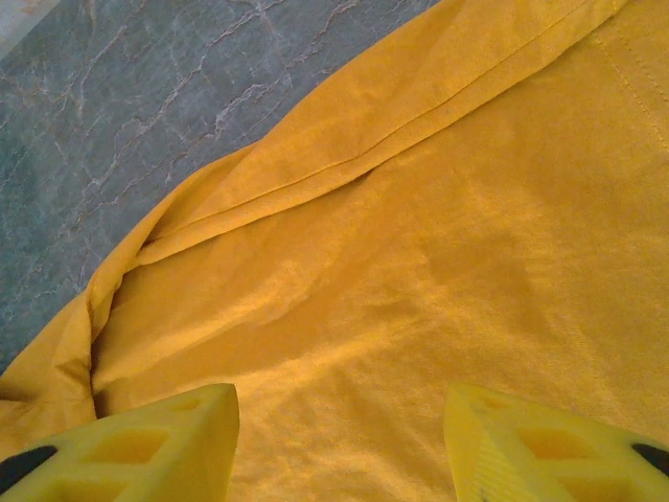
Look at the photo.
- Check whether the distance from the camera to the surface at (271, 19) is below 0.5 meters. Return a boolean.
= true
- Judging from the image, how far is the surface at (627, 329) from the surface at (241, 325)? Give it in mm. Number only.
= 175
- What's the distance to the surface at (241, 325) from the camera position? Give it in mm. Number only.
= 222
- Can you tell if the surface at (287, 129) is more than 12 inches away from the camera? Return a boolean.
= false
